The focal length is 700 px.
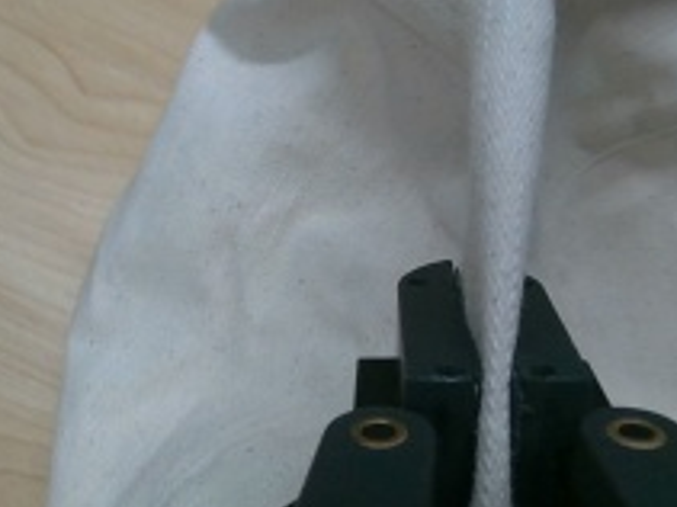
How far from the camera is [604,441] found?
0.067 metres

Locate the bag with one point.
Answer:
(287, 229)

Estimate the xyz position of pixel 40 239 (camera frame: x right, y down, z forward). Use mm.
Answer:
(-90, -4, 221)

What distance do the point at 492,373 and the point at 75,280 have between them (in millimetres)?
164

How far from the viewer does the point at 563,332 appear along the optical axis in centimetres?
8.8

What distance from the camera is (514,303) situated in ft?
0.279

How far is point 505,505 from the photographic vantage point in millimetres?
76

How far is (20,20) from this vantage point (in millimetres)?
263

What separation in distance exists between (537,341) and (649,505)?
0.031m

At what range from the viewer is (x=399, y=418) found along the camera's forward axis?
74 mm

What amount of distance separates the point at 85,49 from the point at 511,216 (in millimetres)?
213

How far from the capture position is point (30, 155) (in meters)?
0.236

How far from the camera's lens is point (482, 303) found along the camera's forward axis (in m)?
0.087

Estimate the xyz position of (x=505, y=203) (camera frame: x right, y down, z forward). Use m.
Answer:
(0.021, -0.006, 0.087)
